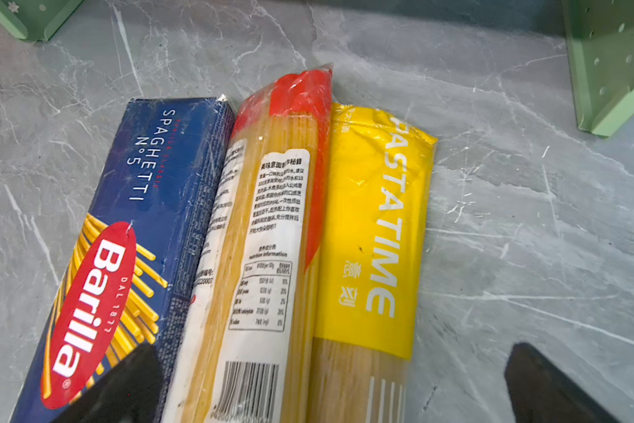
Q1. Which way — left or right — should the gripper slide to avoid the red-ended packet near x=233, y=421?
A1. Right

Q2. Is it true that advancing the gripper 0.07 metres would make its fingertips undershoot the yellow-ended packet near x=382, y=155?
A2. Yep

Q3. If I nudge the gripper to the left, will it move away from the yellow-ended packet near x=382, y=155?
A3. Yep

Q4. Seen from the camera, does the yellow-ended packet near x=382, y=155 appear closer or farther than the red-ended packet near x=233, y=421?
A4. Farther

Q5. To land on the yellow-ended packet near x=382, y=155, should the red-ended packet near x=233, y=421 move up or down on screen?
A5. Up

